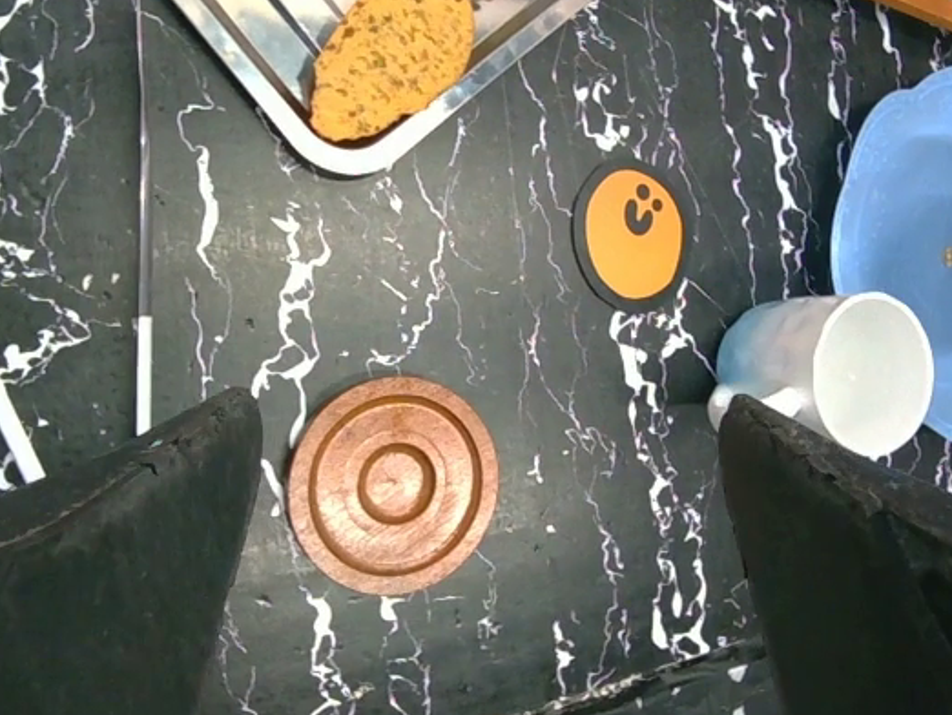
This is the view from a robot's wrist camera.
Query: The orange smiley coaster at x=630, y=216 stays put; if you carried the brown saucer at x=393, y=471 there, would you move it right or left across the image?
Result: right
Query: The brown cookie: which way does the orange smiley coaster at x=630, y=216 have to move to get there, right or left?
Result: left
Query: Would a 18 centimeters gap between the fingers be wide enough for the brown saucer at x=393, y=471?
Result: yes
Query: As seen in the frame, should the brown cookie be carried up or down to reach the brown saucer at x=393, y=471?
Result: down
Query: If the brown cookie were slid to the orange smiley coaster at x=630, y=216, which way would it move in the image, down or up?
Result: down
